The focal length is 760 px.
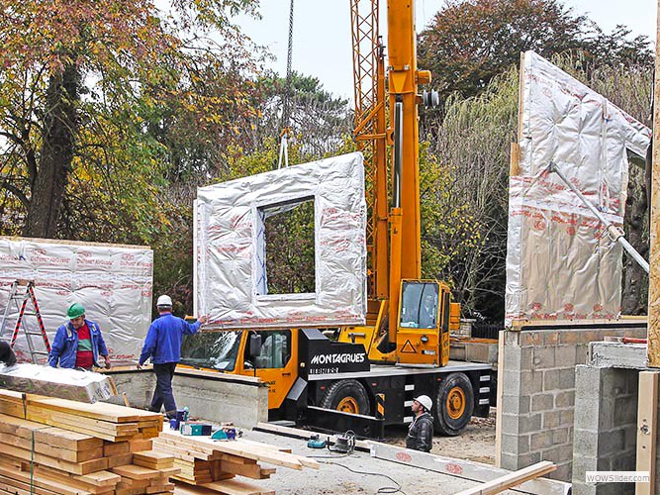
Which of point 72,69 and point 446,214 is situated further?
point 446,214

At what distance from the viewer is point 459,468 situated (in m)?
8.92

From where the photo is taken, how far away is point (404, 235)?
15.3 metres

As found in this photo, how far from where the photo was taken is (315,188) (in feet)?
33.4

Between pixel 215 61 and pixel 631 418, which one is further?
pixel 215 61

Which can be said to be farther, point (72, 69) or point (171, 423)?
point (72, 69)

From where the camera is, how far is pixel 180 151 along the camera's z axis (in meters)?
19.5

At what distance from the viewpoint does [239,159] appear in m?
19.5

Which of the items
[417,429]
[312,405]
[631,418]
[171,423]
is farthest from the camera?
[312,405]

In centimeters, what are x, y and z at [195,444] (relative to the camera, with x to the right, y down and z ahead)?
(-128, 187, 725)

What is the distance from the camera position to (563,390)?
8881 millimetres

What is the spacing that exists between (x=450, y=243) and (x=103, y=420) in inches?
736

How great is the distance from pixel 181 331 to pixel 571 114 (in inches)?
240

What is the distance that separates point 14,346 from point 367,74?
9098 mm

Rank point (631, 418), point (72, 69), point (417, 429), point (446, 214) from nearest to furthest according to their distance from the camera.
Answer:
point (631, 418), point (417, 429), point (72, 69), point (446, 214)

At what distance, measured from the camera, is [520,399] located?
826cm

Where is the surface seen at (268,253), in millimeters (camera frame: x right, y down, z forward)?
(-1572, 165, 19548)

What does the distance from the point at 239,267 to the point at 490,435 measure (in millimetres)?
7357

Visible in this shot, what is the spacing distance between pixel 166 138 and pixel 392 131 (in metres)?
5.74

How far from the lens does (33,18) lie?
1305cm

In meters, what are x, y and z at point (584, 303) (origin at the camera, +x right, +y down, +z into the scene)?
(3.15, 0.69, 9.45)

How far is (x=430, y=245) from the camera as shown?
23.0 m

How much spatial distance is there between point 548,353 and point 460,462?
5.46 ft
